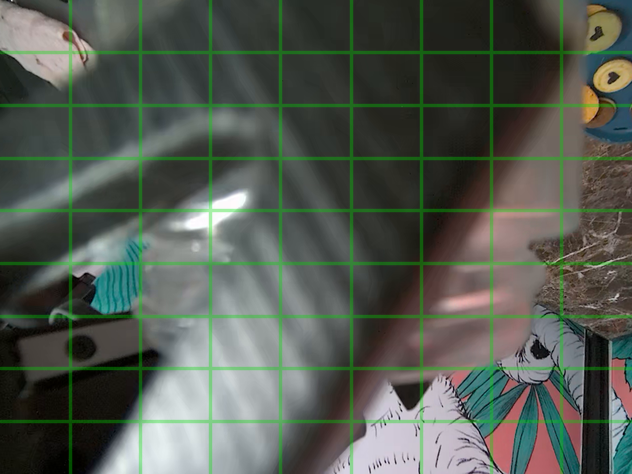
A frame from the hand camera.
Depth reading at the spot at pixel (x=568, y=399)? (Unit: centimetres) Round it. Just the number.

63

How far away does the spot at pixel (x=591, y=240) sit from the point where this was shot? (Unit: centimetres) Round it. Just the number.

47

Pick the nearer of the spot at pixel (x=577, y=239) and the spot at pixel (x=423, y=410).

spot at pixel (x=577, y=239)

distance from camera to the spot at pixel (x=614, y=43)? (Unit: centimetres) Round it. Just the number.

28

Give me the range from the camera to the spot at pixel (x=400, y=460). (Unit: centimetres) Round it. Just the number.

56

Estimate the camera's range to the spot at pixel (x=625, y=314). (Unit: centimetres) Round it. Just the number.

56

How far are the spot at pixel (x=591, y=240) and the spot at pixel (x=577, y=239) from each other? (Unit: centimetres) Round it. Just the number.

2

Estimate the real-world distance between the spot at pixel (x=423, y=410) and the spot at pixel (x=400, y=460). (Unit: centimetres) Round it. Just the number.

9

